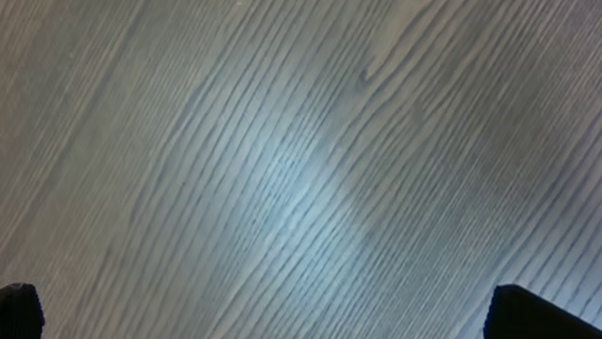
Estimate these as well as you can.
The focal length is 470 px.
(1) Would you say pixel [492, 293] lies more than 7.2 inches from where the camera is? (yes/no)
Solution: Yes.
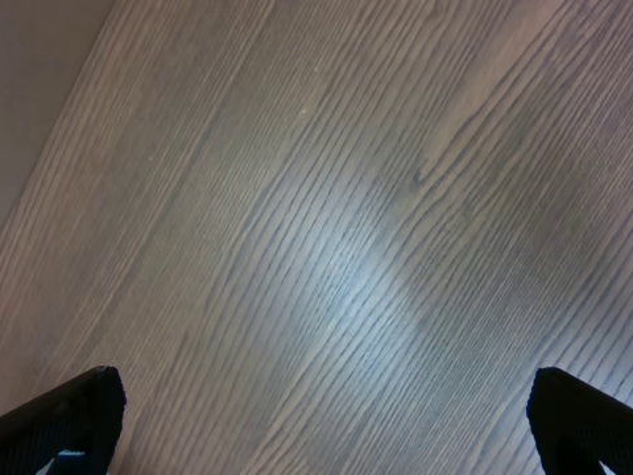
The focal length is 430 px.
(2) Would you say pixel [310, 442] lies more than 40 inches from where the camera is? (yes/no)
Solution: No.
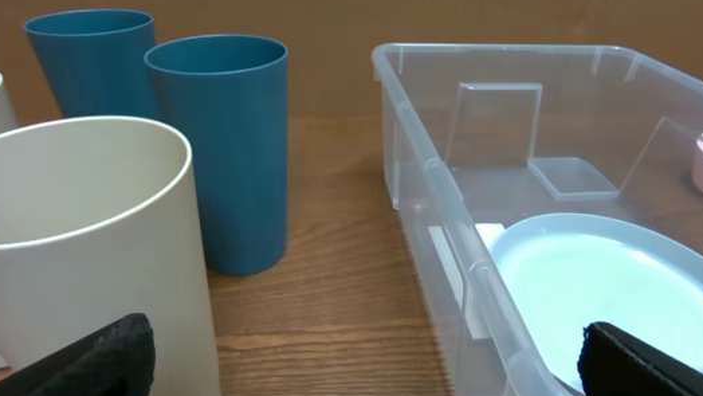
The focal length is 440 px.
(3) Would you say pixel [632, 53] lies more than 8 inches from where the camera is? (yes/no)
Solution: Yes.
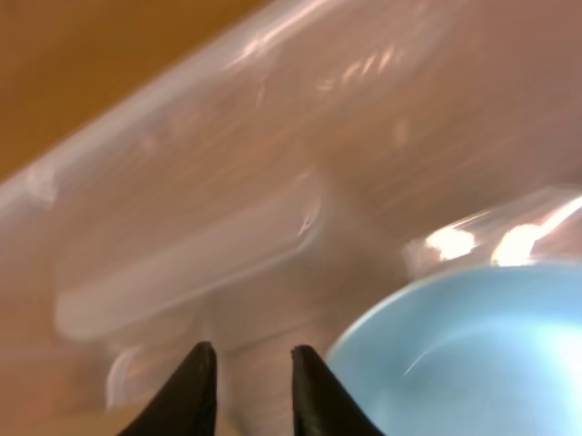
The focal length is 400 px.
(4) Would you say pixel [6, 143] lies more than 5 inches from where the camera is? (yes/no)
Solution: Yes.
